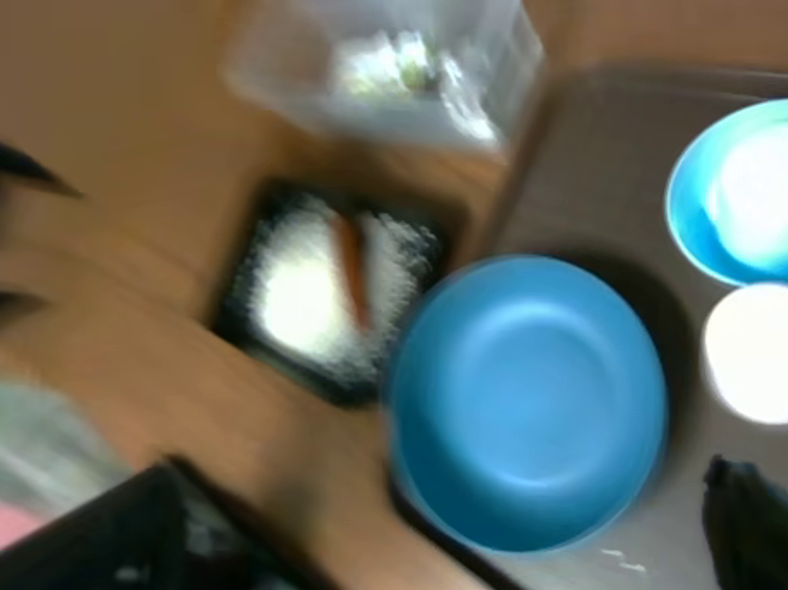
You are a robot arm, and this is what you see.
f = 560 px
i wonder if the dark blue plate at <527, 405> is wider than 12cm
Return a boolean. true
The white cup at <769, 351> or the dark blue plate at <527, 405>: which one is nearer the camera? The white cup.
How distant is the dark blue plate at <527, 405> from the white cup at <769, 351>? I get 17.9cm.
